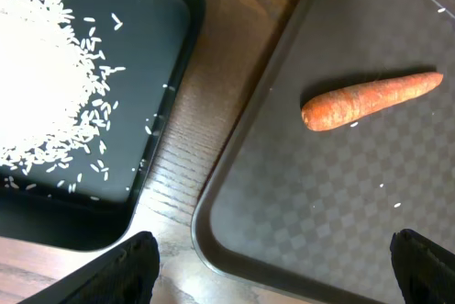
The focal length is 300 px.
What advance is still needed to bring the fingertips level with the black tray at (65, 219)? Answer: Still 9.1 cm.
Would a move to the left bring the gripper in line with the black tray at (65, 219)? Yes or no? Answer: yes
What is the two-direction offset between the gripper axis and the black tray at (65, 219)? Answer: It's 14.5 cm left and 6.9 cm down in the gripper's frame.
